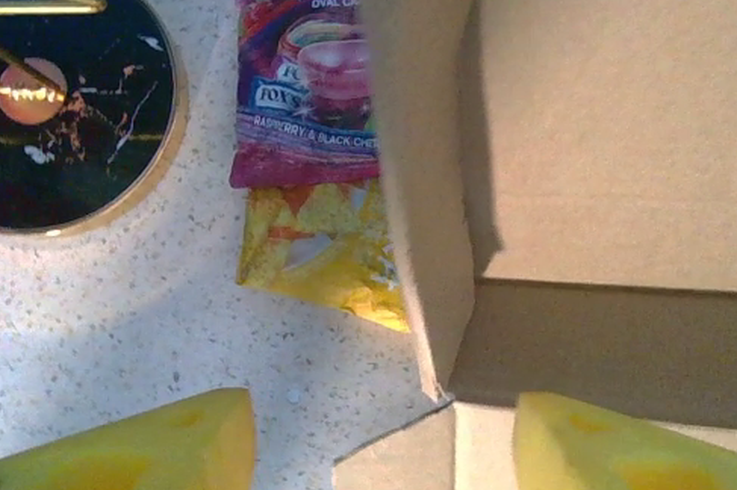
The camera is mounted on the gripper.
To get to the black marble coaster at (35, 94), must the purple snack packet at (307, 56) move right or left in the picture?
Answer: Left.
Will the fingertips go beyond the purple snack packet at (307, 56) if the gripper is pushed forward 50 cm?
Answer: Yes.
